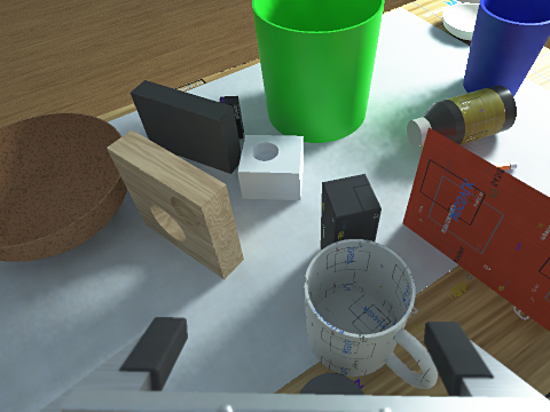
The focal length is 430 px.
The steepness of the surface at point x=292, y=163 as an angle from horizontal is 0°.
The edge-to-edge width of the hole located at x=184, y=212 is 3.1 centimetres.
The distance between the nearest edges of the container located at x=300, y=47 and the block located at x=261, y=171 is 3.3 centimetres.
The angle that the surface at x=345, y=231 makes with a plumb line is 0°.
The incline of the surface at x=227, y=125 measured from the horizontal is 90°.
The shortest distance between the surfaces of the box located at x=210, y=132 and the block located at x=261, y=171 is 0.9 centimetres.
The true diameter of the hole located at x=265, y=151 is 2.7 centimetres.
